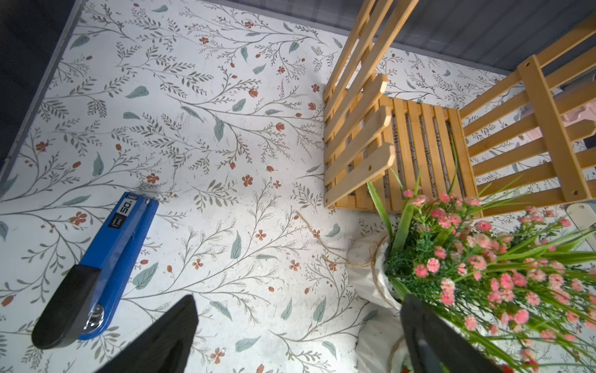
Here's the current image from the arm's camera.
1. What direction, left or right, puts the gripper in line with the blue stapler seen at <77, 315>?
The lateral correction needed for the blue stapler seen at <77, 315> is to the left.
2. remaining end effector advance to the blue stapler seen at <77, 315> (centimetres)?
The approach depth from the fingertips to the blue stapler seen at <77, 315> is about 5.9 centimetres.
